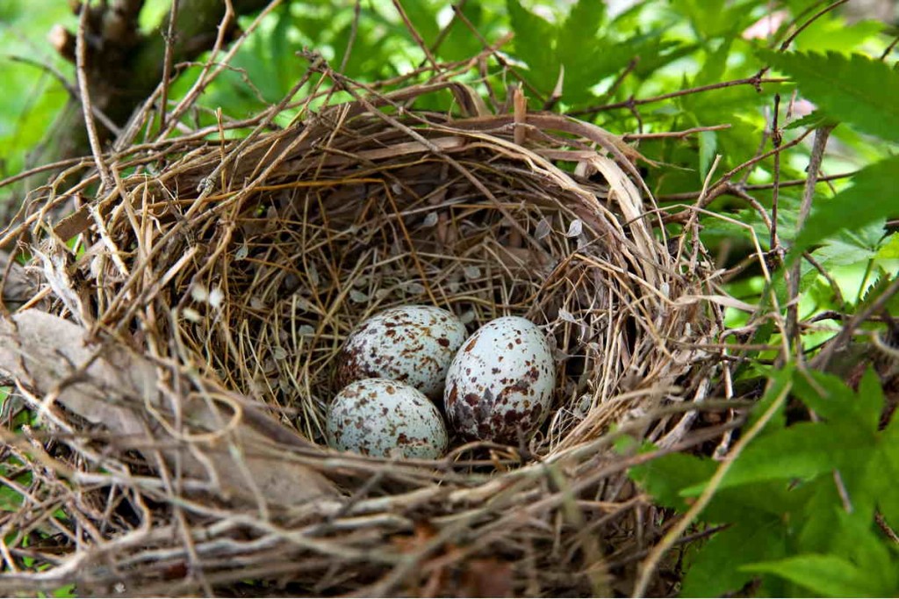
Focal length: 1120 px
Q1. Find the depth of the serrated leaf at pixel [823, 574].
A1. ~15.3 centimetres

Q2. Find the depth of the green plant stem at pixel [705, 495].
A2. ~16.3 centimetres

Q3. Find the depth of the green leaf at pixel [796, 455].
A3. ~16.1 centimetres

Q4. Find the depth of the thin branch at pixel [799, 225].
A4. ~19.9 centimetres

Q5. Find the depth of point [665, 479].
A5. ~17.2 centimetres

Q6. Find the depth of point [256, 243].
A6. ~25.8 centimetres

